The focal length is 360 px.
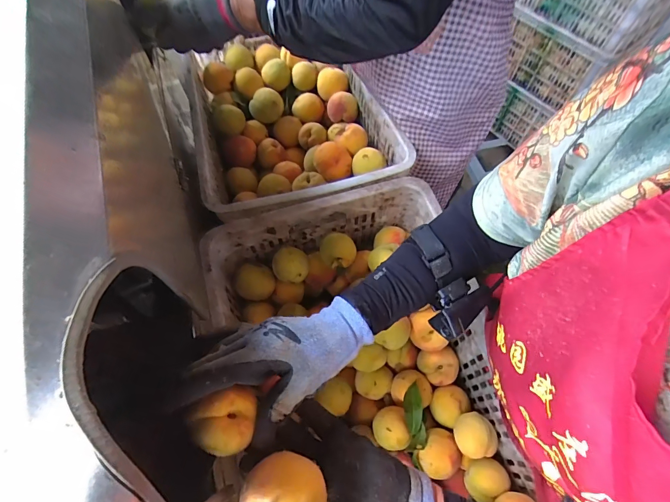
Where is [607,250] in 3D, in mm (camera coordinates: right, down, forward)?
(164, -1, 218)

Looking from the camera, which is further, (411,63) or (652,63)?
(411,63)

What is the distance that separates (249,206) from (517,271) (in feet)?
1.302

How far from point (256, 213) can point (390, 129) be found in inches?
11.26

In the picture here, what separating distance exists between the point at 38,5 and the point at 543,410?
516mm

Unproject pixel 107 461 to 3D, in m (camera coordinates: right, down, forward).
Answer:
(-0.101, 0.094, 0.163)

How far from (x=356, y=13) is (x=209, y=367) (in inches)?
16.03

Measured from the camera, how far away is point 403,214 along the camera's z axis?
0.648 metres

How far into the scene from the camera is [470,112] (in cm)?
62.4

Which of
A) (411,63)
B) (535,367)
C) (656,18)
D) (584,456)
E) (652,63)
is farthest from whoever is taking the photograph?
(656,18)

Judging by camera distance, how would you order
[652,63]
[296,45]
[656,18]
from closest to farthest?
[652,63], [296,45], [656,18]

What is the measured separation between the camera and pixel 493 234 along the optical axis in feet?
1.218

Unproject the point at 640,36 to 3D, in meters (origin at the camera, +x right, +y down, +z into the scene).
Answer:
(1.105, -0.778, 1.310)

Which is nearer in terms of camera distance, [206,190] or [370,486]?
[370,486]

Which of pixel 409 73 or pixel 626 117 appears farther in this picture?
pixel 409 73

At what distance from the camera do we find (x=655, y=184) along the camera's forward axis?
0.197m

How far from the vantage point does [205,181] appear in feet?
1.975

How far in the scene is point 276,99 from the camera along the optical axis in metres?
0.796

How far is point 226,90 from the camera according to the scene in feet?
2.668

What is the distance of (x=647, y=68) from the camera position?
0.679ft

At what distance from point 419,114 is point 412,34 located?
18.3cm

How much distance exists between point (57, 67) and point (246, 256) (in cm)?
36.9

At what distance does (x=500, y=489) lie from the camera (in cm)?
49.7
